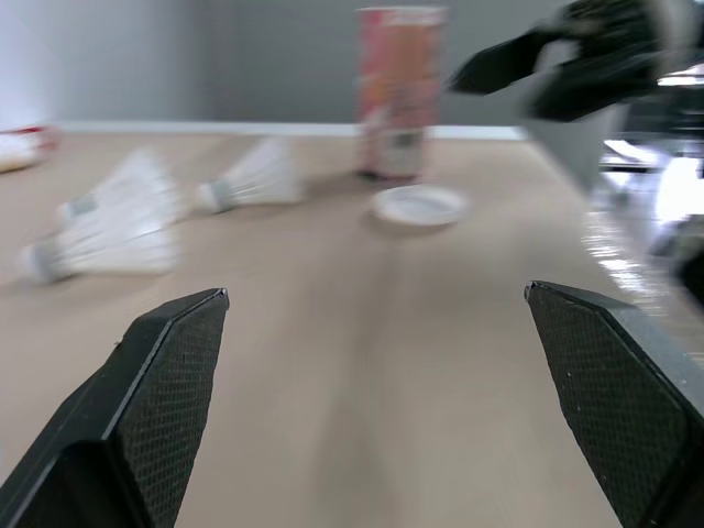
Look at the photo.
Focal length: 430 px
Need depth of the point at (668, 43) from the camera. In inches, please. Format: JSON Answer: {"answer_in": 9.5}
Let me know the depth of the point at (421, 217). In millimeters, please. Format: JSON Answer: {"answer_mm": 342}
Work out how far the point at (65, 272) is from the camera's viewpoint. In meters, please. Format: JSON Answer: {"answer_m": 0.264}
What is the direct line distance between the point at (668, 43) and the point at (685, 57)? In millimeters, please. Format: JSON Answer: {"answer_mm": 20}
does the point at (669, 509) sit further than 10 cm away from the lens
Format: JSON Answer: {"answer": false}
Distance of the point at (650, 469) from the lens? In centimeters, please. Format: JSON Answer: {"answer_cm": 6.1}
